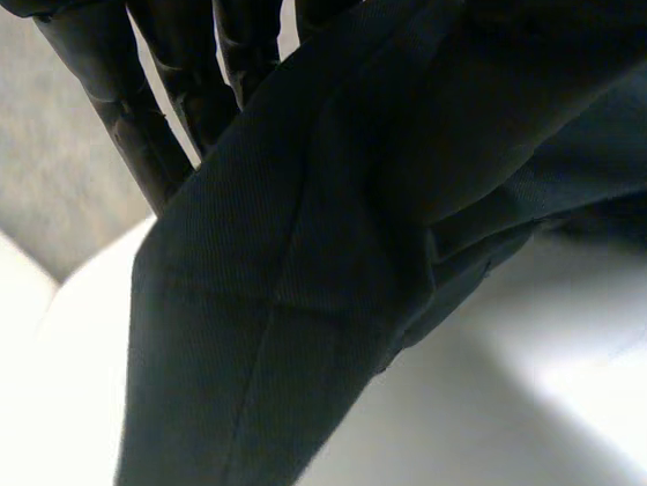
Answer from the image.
Give me the depth of the point at <0, 155>. I need it in cm. A rough figure will do.
=> 55cm.
What's the spatial distance between the point at <6, 251> and the point at <87, 190> in cm? A rough figure will do.
=> 12cm.
From where this photo was taken, how far away is the point at <87, 190> in cm? A rough figure will do.
=> 59cm.
Can you measure the point at <27, 160> to the point at <0, 155> in cm? A rough figure will do.
=> 3cm.
Next, the distance between the point at <9, 343> and the point at <6, 142>. I need it in cm. A rough figure will do.
=> 25cm.
Depth-wise, the point at <27, 160> or the point at <77, 316>: which comes first?
=> The point at <77, 316>.
